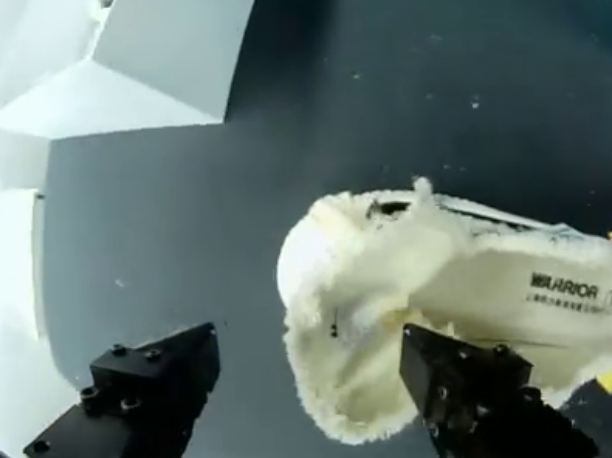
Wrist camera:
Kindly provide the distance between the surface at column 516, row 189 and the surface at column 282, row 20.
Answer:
9.4 inches
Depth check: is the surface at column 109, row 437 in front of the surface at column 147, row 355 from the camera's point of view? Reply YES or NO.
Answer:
YES
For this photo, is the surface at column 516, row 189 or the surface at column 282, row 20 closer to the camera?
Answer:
the surface at column 516, row 189
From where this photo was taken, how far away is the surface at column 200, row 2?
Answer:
7.9 inches
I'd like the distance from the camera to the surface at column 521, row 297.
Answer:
6.6 inches
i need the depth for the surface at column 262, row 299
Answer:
10.0 inches
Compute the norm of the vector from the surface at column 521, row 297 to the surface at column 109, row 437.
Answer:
8.2 inches
